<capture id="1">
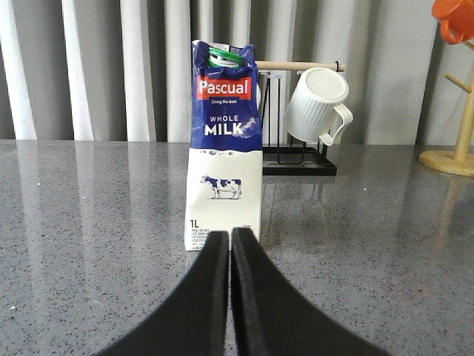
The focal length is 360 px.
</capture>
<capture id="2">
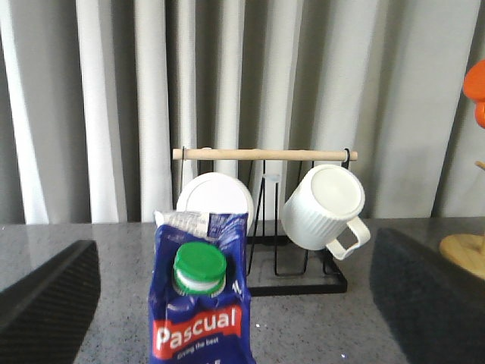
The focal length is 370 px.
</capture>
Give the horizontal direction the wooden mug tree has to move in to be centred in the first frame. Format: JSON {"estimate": "left"}
